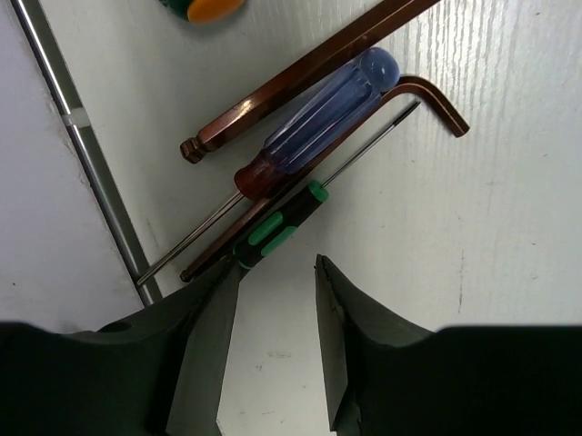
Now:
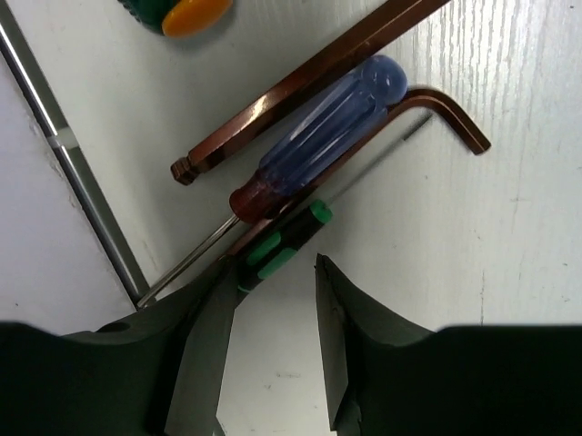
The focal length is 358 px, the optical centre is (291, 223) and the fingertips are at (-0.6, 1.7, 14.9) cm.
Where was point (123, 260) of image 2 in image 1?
[126, 238]
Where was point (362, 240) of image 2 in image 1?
[354, 219]
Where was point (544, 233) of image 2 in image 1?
[515, 215]
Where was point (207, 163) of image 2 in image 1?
[215, 142]
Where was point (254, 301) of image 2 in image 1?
[250, 280]
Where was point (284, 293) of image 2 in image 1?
[277, 277]
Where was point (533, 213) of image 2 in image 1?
[506, 196]
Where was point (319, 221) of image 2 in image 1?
[318, 199]
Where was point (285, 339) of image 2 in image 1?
[277, 318]
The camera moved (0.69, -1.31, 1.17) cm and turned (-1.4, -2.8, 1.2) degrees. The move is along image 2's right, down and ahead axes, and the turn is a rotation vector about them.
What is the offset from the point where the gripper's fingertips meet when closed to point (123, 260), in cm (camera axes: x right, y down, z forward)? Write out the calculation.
Same point in image 1: (126, 238)
Lens distortion: small
Corrected for the turn = (126, 238) rotated by (1.4, 2.8, -1.2) degrees = (147, 232)
Parallax in y = 232 - 260 = -28 px
Pixels from centre = 232 - 223 = 9 px
Depth = (focal length · move down - pixels from centre · move ahead) / parallax = (358 · (-1.31) - 9 · 1.17) / (-28) = (-468.98 - 10.53) / (-28) = -479.51 / (-28) = 17.1 cm
Right of the camera = (x - centre x) · depth / focal length = (123 - 291) · 17.1 / 358 = -8.0 cm
Down from the camera = (y - centre y) · depth / focal length = (260 - 223) · 17.1 / 358 = 1.8 cm
From the fingertips = (right, down, depth) - fingertips = (-8.0, 1.8, 17.1) - (-0.6, 1.7, 14.9) = (-7.4, 0.1, 2.2) cm
Is that point where the fingertips would close? no
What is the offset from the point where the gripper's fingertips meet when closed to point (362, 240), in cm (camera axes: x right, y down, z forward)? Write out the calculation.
Same point in image 1: (354, 219)
Lens distortion: small
Corrected for the turn = (354, 219) rotated by (1.4, 2.8, -1.2) degrees = (372, 209)
Parallax in y = 209 - 240 = -31 px
Pixels from centre = 209 - 223 = -14 px
Depth = (focal length · move down - pixels from centre · move ahead) / parallax = (358 · (-1.31) - (-14) · 1.17) / (-31) = (-468.98 - (-16.38)) / (-31) = -452.6 / (-31) = 14.6 cm
Right of the camera = (x - centre x) · depth / focal length = (362 - 291) · 14.6 / 358 = 2.9 cm
Down from the camera = (y - centre y) · depth / focal length = (240 - 223) · 14.6 / 358 = 0.7 cm
From the fingertips = (right, down, depth) - fingertips = (2.9, 0.7, 14.6) - (-0.6, 1.7, 14.9) = (3.5, -1.0, -0.3) cm
Is that point where the fingertips would close? maybe
